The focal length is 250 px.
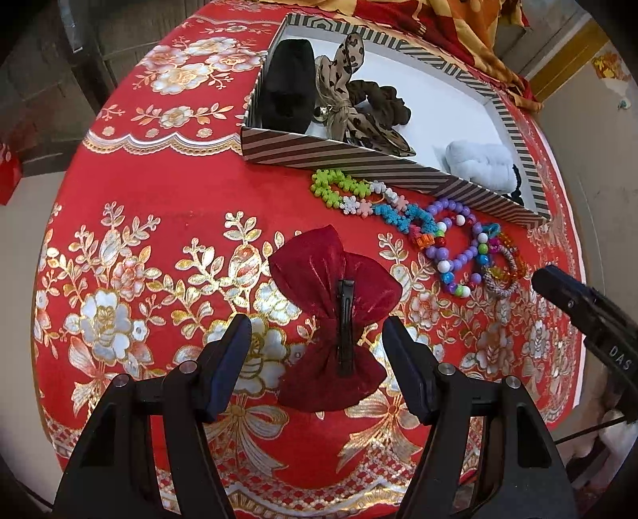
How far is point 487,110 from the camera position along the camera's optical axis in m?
0.27

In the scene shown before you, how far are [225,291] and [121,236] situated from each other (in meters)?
0.09

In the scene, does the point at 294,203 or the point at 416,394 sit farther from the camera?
the point at 294,203

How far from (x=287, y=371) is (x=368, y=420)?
0.219 ft

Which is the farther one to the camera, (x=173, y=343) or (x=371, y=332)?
(x=371, y=332)

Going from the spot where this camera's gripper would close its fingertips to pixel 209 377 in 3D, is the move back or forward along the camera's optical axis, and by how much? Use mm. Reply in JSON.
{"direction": "back", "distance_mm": 59}

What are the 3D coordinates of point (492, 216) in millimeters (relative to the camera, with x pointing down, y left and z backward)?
(-46, -183, -205)

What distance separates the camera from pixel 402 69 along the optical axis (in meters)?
0.23

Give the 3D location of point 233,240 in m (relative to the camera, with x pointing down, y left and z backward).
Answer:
(-0.013, 0.051, -0.148)

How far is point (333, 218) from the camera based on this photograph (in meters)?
0.16

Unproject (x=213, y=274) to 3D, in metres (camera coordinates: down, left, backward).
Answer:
(0.008, 0.063, -0.141)

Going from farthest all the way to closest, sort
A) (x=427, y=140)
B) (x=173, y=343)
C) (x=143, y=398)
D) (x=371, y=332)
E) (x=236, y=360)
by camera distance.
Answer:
(x=427, y=140) > (x=371, y=332) > (x=173, y=343) > (x=236, y=360) > (x=143, y=398)

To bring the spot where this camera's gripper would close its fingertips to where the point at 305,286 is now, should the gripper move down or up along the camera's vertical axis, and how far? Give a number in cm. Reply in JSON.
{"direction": "up", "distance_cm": 2.0}

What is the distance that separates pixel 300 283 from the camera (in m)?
0.14

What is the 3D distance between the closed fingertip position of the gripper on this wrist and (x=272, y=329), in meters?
0.03

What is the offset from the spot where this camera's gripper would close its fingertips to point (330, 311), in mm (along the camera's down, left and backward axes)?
(-7, -9, -7)

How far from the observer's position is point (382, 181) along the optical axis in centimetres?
17.2

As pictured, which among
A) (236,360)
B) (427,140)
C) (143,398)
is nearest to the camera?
(143,398)

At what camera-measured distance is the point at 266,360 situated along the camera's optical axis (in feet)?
0.45

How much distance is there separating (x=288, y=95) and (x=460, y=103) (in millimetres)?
278

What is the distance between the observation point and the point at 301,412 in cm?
13.2

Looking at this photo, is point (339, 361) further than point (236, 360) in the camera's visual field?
Yes

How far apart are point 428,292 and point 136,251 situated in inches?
8.21

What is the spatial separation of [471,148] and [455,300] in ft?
0.45

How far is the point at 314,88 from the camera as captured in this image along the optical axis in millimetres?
146

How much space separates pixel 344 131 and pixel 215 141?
0.10 meters

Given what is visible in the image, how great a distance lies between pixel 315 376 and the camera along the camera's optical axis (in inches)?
4.93
